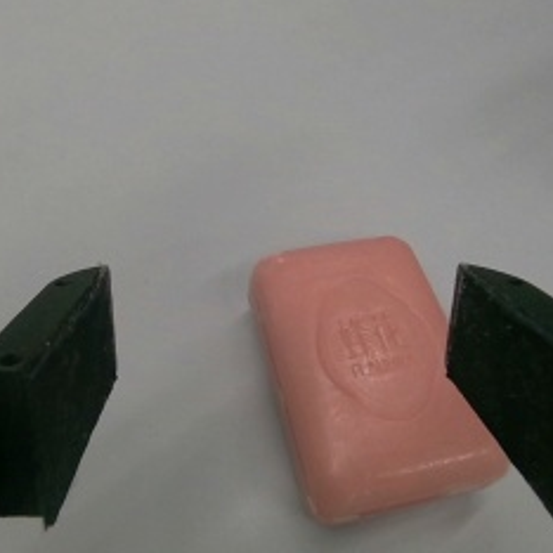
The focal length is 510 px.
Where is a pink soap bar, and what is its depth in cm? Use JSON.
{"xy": [393, 445], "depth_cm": 12.4}
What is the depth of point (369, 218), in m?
0.200
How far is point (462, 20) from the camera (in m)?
0.286
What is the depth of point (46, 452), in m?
0.071
